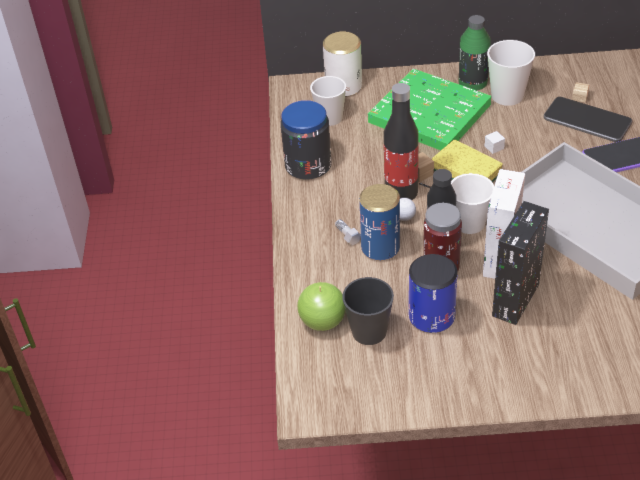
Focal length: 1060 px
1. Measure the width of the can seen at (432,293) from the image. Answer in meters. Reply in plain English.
In reality, the can seen at (432,293) is 0.07 m wide.
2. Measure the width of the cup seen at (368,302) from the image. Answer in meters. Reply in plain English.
In reality, the cup seen at (368,302) is 0.07 m wide.
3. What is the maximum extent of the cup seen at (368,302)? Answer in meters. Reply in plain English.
Measured along its longest side, the cup seen at (368,302) is about 0.10 m.
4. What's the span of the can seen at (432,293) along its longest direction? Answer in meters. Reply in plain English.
Tip to tip, the can seen at (432,293) measures about 0.13 m.
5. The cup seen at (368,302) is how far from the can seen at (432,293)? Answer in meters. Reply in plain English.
A string stretched from the can seen at (432,293) to the cup seen at (368,302) would measure 0.12 m.
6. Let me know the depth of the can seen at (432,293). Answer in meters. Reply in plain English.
The distance from the camera to the can seen at (432,293) is 1.60 m.
